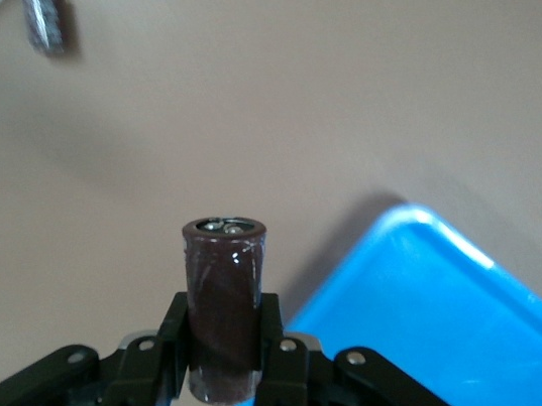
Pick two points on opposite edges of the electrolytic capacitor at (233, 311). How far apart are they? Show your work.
True size ≈ 2.6 cm
Endpoints: (188, 311), (260, 311)
Size in the image = 260 - 188 = 72 px
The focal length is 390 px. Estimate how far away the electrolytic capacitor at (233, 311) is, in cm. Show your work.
Distance from the camera = focal length * true size / size in the image = 390 * 2.6 / 72 = 14.1 cm
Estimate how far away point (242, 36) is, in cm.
33.4
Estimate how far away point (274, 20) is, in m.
0.333
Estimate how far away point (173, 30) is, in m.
0.331
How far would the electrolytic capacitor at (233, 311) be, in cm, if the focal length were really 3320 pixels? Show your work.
Distance from the camera = focal length * true size / size in the image = 3320 * 2.6 / 72 = 119.9 cm
